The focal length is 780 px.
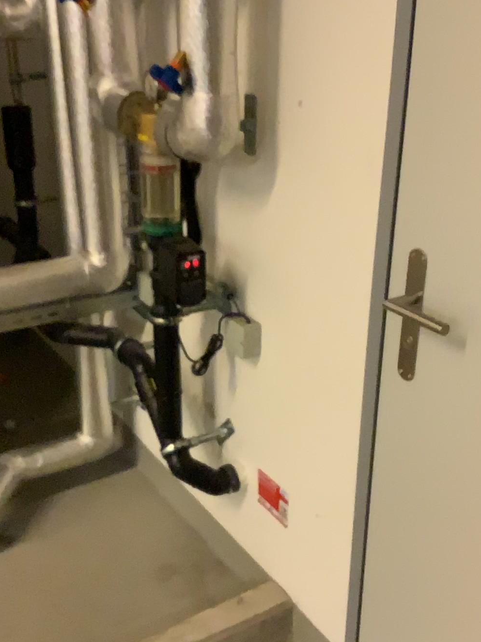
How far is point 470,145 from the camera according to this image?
1116 millimetres

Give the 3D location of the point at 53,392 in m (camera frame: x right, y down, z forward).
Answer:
(-0.74, 0.28, 3.05)

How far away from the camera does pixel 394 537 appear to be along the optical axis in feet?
4.78

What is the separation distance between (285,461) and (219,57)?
2.89ft

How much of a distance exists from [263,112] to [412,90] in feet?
1.38

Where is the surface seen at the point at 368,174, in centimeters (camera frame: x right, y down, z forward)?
(22, -25, 134)

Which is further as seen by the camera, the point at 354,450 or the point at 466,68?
the point at 354,450

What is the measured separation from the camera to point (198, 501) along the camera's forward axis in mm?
2161

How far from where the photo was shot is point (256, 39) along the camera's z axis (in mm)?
1479

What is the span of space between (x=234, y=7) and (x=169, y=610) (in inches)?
56.9

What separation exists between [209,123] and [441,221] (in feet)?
1.59

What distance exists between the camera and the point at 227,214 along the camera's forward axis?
177 cm

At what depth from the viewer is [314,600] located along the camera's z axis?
1780mm

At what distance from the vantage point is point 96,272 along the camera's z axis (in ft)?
6.94

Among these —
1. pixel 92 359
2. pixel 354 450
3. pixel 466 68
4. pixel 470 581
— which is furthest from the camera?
pixel 92 359

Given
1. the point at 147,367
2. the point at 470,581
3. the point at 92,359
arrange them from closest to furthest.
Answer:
the point at 470,581 < the point at 147,367 < the point at 92,359

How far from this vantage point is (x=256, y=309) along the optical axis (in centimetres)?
176

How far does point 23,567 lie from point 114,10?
146 centimetres

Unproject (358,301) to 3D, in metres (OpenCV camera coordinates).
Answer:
(0.21, -0.04, 1.44)

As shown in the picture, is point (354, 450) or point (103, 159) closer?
point (354, 450)

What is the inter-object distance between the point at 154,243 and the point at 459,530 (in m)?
0.84

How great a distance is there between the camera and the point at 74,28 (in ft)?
6.25

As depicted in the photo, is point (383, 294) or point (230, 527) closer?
point (383, 294)
